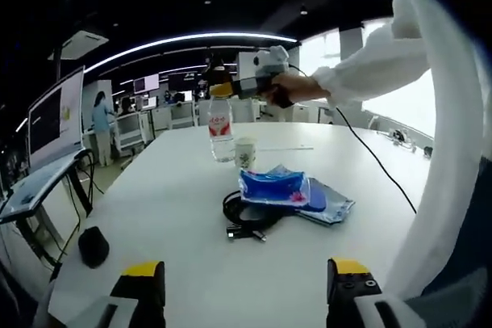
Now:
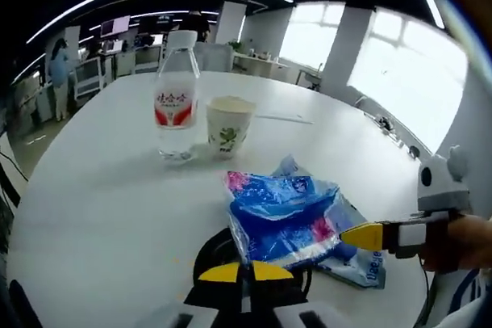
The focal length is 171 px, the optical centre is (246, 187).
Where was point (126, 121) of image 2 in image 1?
[183, 158]
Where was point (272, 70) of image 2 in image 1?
[294, 112]
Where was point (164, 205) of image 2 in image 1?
[212, 190]
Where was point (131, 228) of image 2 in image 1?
[194, 198]
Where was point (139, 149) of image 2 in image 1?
[196, 170]
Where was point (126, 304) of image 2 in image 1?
[186, 225]
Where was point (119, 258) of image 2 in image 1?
[186, 209]
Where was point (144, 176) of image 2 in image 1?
[201, 181]
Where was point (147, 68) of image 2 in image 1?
[182, 123]
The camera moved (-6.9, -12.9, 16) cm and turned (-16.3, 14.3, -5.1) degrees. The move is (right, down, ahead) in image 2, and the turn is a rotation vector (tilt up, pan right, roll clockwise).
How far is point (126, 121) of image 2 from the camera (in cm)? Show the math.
Same point in image 1: (183, 158)
Lens distortion: too large to triangulate
Depth ≈ 28.0 cm
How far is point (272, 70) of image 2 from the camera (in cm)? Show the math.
Same point in image 1: (294, 112)
Lens distortion: too large to triangulate
Depth ≈ 269.0 cm
